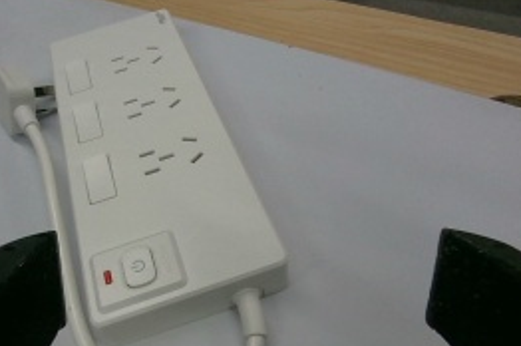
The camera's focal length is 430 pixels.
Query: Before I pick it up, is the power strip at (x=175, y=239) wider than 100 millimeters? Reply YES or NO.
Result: NO
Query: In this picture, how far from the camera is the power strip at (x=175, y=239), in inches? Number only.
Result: 7.5
